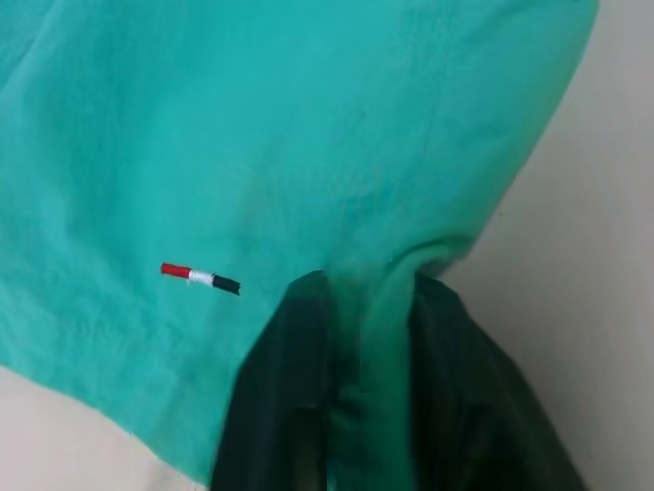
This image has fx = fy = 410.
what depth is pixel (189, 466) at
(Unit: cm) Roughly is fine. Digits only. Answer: 10
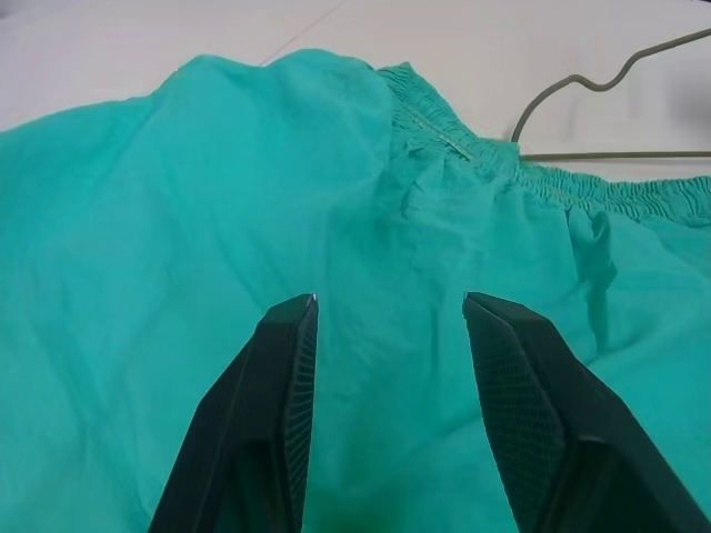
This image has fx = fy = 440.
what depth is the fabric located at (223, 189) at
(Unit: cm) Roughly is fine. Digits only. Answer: 22
